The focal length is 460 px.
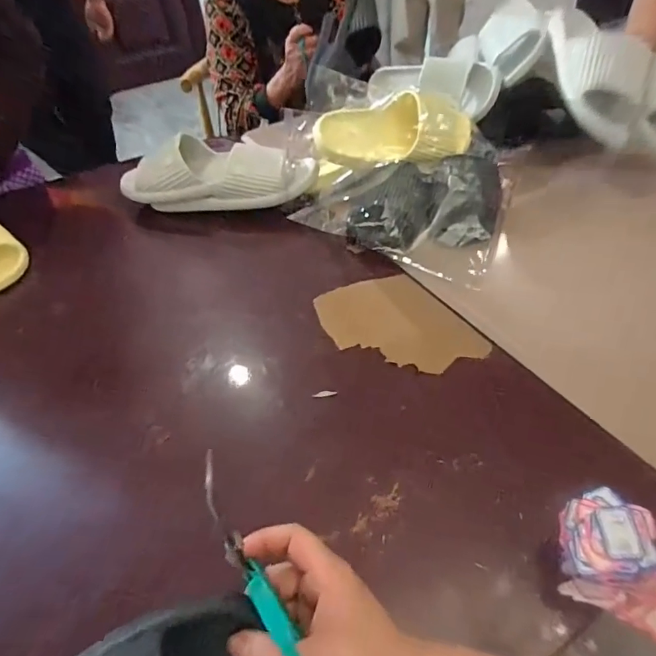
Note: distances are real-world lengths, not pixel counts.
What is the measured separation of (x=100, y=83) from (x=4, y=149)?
125.7 centimetres

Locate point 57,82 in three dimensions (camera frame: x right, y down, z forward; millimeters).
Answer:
(-971, -890, 1723)

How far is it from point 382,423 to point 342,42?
76.0 cm

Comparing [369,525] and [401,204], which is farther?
[401,204]

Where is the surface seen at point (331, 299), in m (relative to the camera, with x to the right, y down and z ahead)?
(0.006, -0.036, 0.577)

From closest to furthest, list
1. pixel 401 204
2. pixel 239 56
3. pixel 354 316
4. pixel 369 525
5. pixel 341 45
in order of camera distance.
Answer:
pixel 369 525 < pixel 354 316 < pixel 401 204 < pixel 341 45 < pixel 239 56

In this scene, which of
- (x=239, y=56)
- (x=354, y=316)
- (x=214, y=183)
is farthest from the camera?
(x=239, y=56)

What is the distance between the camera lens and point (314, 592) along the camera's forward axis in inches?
10.51

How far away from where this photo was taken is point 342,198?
0.692 metres

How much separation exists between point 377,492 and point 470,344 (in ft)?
0.672

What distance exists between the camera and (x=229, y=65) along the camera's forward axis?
107.9 cm

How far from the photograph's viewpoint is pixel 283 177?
69.8 cm

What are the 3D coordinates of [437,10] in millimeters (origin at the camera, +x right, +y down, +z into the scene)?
(533, -1517, 2193)

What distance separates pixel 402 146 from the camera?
680 millimetres

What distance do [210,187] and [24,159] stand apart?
37.3 cm

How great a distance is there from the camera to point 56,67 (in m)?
1.725

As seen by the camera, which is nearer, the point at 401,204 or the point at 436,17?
the point at 401,204

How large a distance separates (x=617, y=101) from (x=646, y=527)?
23.08 inches

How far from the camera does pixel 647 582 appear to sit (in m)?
0.307

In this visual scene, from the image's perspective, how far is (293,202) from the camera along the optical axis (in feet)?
2.397

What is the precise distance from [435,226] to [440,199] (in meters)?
0.043

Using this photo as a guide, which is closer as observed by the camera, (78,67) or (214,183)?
(214,183)

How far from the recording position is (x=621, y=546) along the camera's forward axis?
30.5 centimetres
